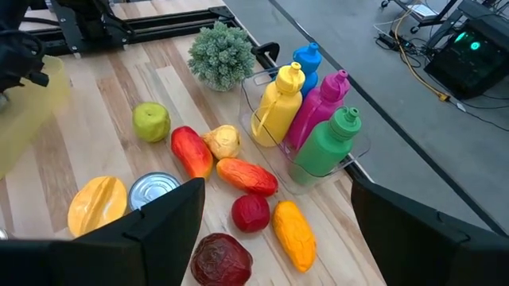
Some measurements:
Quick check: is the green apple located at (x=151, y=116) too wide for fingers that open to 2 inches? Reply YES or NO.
YES

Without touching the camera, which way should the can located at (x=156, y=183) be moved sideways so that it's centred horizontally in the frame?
right

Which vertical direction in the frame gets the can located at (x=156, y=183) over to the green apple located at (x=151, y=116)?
up

